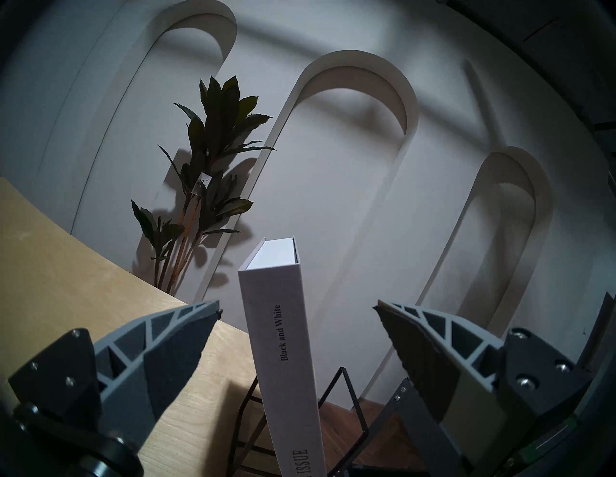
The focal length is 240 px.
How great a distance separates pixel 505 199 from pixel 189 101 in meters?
2.465

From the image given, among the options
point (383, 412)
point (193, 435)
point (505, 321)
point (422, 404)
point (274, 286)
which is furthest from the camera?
point (505, 321)

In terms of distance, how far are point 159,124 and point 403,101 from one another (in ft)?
5.754

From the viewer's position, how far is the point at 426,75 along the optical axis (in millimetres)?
1351

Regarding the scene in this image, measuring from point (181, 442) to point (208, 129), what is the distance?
1199mm

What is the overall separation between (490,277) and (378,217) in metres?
1.082

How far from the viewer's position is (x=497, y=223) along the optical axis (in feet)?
5.254

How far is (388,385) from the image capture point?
1696 mm

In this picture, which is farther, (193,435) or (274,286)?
(193,435)

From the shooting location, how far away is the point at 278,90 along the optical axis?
4.465ft

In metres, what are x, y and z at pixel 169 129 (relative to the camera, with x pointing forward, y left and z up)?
(1.559, 0.967, 0.777)

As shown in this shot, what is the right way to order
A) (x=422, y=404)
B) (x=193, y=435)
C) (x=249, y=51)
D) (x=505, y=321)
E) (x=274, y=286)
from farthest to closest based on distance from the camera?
(x=505, y=321) → (x=249, y=51) → (x=422, y=404) → (x=193, y=435) → (x=274, y=286)

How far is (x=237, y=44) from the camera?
1338mm

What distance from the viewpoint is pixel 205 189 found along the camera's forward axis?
4.099 feet

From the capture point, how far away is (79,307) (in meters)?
0.340

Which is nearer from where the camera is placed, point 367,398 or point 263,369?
point 263,369

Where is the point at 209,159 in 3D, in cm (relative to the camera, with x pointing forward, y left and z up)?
(125.2, 51.7, 42.8)

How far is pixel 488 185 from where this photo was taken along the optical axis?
5.199 ft

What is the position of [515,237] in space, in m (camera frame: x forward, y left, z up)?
(1.605, -1.664, -0.005)

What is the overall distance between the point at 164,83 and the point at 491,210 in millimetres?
2630

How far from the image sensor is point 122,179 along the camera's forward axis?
1591mm

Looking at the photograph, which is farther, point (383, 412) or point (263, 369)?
point (383, 412)

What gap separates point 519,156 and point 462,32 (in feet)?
3.329
